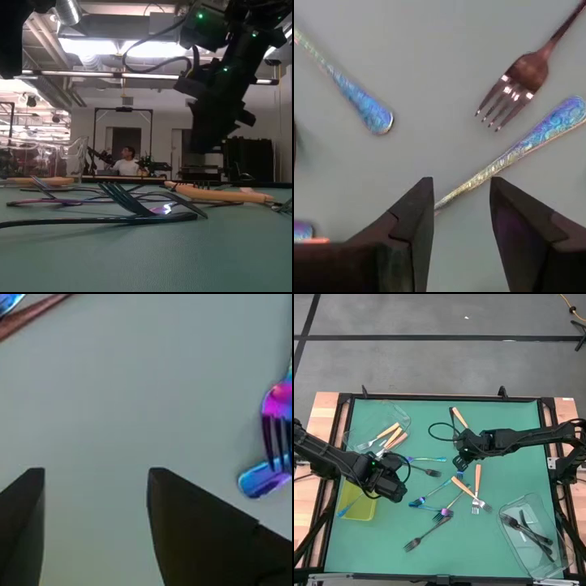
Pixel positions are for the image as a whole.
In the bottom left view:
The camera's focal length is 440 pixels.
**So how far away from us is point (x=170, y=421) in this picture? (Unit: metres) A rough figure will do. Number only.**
0.26

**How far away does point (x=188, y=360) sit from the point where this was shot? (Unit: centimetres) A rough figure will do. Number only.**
26

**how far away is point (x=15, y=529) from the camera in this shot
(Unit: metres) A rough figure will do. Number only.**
0.07

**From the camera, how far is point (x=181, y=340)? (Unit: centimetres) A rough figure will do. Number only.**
26

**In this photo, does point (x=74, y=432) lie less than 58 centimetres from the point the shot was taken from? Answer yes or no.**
Yes

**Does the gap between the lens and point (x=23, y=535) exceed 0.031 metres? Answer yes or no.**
Yes

